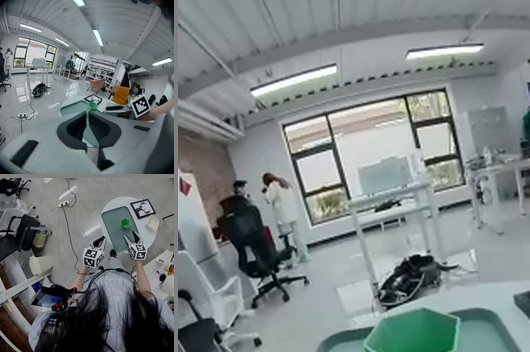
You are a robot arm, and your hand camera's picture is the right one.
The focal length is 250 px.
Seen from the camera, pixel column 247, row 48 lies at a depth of 2.98 metres.
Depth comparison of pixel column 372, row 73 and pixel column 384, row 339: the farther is pixel column 372, row 73.
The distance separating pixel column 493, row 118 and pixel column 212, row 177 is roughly 5.14 metres.
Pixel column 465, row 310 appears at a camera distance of 0.28 metres.
